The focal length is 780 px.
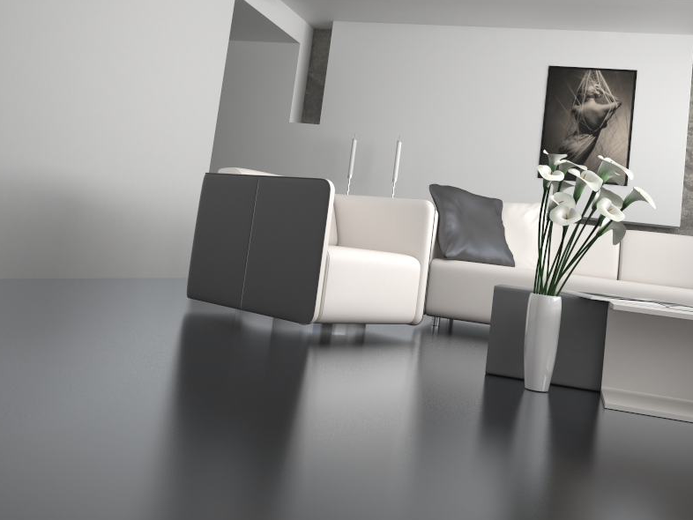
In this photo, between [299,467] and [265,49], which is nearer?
[299,467]

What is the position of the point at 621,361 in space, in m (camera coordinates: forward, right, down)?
(2.67, 0.93, 0.34)

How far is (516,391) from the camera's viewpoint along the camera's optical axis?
253 cm

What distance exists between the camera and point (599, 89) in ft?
21.2

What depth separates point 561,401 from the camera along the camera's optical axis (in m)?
2.44

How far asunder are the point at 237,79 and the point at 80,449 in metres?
6.54

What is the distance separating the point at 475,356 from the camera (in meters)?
3.31

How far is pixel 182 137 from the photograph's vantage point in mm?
5617

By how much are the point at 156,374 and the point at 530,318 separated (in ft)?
3.94

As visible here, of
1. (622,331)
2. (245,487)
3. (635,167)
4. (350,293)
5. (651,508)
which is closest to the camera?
(245,487)

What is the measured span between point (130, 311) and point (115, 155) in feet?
5.91

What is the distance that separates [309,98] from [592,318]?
5352 mm

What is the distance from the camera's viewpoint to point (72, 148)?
4.52 meters

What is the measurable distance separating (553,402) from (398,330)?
5.24 feet

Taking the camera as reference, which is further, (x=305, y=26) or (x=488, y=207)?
(x=305, y=26)

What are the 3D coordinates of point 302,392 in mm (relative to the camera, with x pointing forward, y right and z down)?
(2106, -113, 343)

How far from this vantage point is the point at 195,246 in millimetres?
3815

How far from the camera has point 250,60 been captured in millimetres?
7519

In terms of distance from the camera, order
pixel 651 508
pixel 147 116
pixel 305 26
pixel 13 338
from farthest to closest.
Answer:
pixel 305 26
pixel 147 116
pixel 13 338
pixel 651 508

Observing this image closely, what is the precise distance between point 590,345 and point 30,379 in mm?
1792

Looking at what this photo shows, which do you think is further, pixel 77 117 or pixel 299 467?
pixel 77 117

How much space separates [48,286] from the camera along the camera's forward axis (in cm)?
405

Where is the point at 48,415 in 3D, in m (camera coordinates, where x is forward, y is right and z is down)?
(1.58, -0.58, 0.30)
